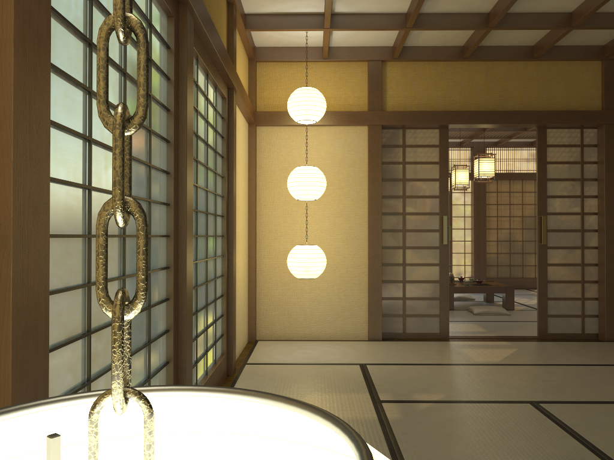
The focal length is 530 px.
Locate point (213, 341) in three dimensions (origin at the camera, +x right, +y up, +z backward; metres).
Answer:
(-0.65, -0.78, -3.70)

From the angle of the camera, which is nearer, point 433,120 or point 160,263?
point 160,263

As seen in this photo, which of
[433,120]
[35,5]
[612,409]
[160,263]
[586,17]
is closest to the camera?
[35,5]

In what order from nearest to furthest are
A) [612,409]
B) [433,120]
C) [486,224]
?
[612,409], [433,120], [486,224]

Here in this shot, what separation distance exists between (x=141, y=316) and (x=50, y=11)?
121cm

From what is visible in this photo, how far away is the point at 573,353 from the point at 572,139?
227cm

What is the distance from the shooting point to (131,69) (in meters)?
2.04

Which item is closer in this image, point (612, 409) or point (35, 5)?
point (35, 5)

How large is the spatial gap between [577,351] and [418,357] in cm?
153

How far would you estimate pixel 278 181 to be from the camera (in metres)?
5.55

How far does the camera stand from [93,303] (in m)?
1.68

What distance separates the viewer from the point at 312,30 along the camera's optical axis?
4.73 m

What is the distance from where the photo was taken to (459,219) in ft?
36.0

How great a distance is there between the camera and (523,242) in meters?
10.8

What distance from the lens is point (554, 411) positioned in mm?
3249

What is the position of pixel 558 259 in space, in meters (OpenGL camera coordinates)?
(2.66, -0.31, -5.62)

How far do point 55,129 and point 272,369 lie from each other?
317 centimetres

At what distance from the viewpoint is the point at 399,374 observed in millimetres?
4124

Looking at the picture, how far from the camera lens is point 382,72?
18.2 feet

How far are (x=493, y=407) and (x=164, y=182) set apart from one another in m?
2.41

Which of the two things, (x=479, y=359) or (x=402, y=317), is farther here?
(x=402, y=317)

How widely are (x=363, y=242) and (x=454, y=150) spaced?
20.1 ft

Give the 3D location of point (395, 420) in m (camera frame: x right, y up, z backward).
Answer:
(0.51, -1.11, -3.08)
